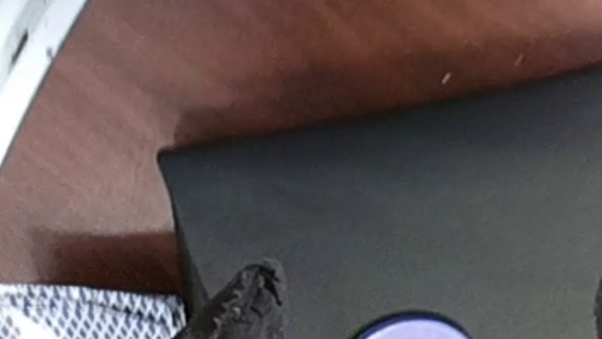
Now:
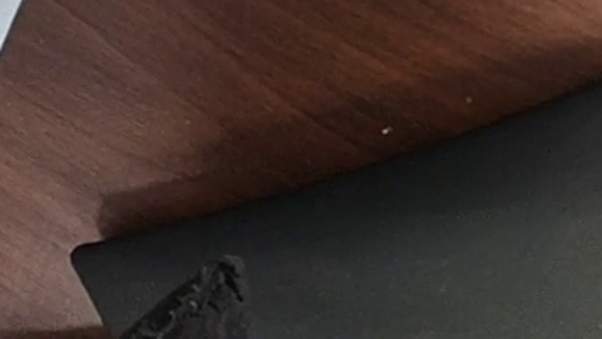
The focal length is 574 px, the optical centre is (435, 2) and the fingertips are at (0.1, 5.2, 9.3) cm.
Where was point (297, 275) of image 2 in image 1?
[352, 194]
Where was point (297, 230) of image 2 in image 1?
[360, 154]
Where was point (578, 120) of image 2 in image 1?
out of view
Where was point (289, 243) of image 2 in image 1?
[351, 164]
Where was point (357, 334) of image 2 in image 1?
[398, 254]
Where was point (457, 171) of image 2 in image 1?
[503, 118]
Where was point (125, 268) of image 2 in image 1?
[199, 175]
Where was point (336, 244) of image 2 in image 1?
[391, 170]
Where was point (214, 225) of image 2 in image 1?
[281, 144]
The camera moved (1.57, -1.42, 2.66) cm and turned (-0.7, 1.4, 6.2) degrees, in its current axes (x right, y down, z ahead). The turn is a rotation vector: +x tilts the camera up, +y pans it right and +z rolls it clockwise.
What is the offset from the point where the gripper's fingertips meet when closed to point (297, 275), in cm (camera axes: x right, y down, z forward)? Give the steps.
In image 1: (352, 194)
Lens distortion: too large to triangulate
Estimated depth ≈ 13.9 cm
Right of the camera ≈ -3.7 cm
Down from the camera ≈ 7.3 cm
From the fingertips = (right, down, depth) − fingertips = (-3.7, 7.3, 13.9) − (0.1, 5.2, 9.3) = (-3.8, 2.1, 4.6) cm
Between the fingers? no
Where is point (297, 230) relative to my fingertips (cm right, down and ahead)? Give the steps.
In image 1: (360, 154)
Lens distortion: too large to triangulate
Estimated depth ≈ 14.1 cm
Right of the camera ≈ -3.7 cm
Down from the camera ≈ 6.0 cm
From the fingertips = (right, down, depth) − fingertips = (-3.7, 6.0, 14.1) − (0.1, 5.2, 9.3) = (-3.8, 0.8, 4.8) cm
Between the fingers? no
